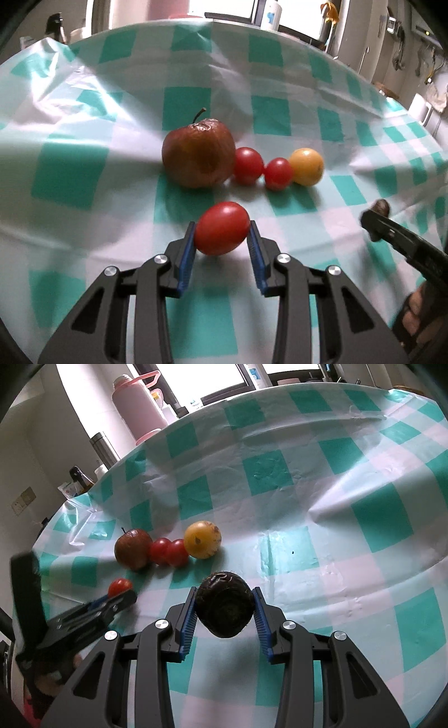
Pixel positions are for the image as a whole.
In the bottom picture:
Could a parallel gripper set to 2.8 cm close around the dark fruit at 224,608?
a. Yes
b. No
b
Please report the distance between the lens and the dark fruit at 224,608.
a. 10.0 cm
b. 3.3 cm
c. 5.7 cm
a
